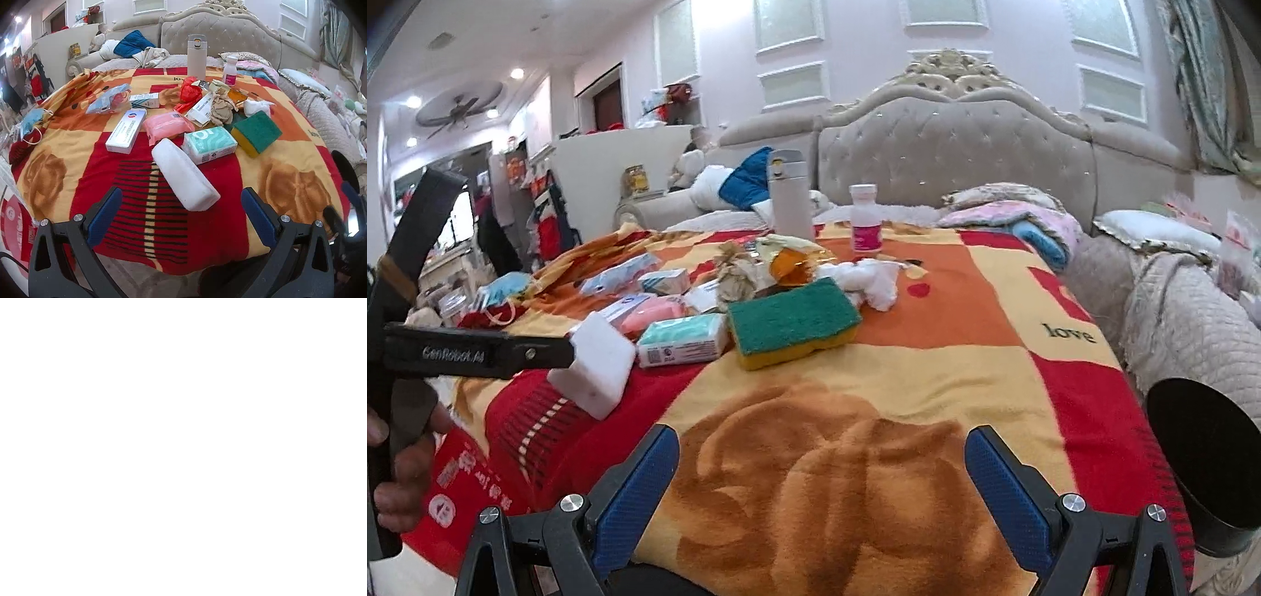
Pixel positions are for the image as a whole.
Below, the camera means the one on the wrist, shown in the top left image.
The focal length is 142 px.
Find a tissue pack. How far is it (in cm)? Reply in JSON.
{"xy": [210, 144], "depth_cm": 20.8}
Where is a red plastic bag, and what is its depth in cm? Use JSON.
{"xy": [189, 94], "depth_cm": 31.7}
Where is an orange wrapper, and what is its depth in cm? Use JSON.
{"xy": [237, 96], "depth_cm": 27.7}
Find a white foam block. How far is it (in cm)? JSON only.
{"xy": [183, 176], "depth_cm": 14.2}
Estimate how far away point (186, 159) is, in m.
0.155
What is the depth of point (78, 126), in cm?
28.4
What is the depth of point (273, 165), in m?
0.215
